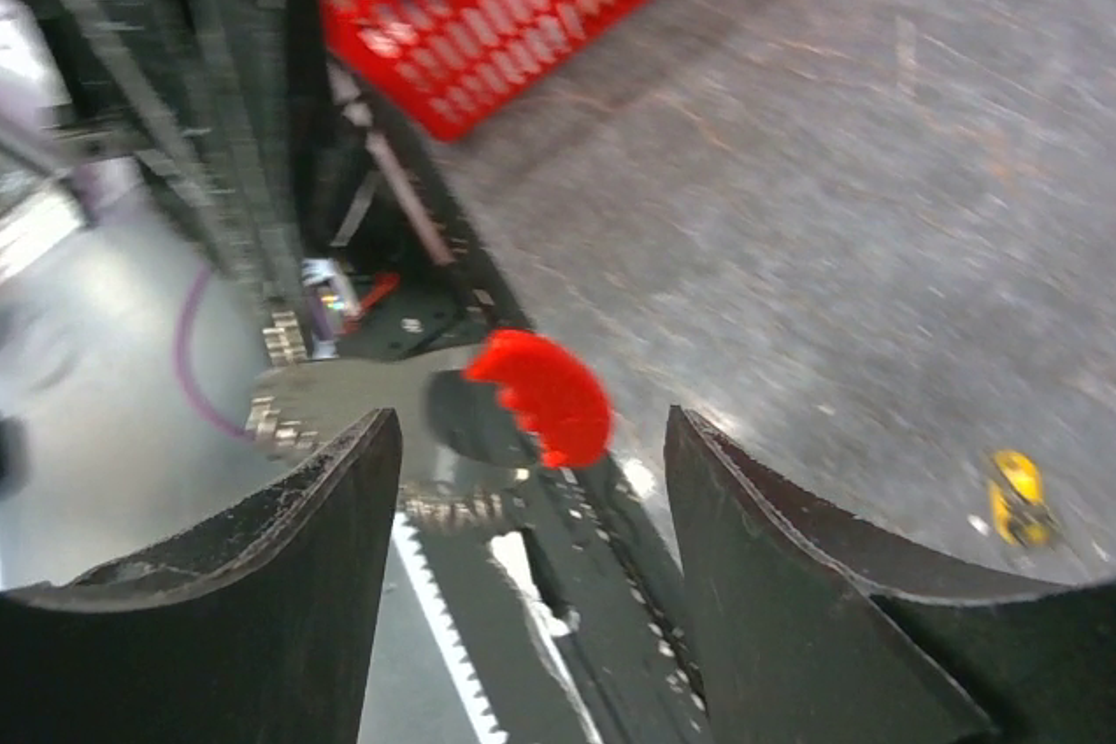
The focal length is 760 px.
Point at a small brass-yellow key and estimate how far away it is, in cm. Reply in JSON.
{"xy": [1015, 497], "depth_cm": 39.9}
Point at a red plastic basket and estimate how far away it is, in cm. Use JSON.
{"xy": [537, 4], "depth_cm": 53.8}
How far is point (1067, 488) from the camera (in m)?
0.393
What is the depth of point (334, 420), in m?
0.178
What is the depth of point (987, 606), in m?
0.043
